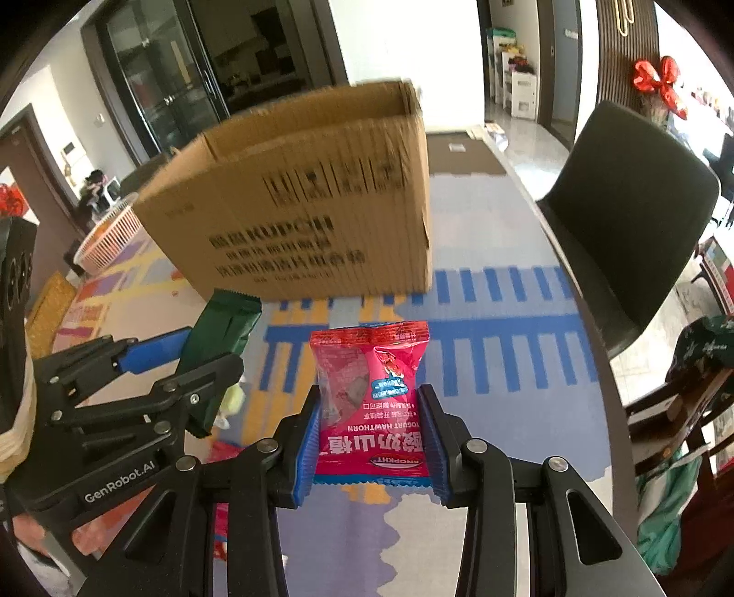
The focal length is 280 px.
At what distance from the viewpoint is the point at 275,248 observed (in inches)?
7.81

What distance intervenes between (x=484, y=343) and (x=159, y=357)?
228 mm

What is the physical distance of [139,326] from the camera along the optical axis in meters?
0.294

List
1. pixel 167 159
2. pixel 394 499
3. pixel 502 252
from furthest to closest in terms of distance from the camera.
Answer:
pixel 167 159
pixel 502 252
pixel 394 499

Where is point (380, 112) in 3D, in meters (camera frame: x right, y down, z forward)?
(0.009, -0.197, 0.223)

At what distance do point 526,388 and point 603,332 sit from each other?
41.0cm

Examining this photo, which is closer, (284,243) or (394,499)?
(394,499)

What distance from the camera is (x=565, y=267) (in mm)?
228

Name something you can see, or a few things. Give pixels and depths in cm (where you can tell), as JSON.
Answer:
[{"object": "white wire basket", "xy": [108, 237]}, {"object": "pale yellow-green sweet", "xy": [235, 398], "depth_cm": 20.3}, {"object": "red hawthorn snack bag", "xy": [373, 395], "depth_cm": 10.8}]

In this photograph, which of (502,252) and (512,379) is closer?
(512,379)

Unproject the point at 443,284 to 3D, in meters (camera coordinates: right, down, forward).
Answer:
(0.064, -0.027, 0.242)

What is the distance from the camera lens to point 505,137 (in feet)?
4.868

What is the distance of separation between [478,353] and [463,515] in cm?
11.8

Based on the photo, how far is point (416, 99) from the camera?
0.455ft

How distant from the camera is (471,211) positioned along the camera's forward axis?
29.5 centimetres

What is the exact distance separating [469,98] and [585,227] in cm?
89.7

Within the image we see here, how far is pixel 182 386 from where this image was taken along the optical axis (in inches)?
4.13

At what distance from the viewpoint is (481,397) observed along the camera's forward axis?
0.595 ft
